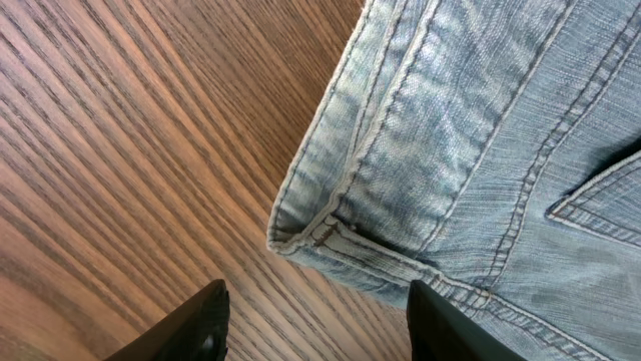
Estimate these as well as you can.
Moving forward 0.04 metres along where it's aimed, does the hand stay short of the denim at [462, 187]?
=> Yes.
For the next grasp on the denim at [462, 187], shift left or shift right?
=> right
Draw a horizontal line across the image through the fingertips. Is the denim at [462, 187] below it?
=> No.
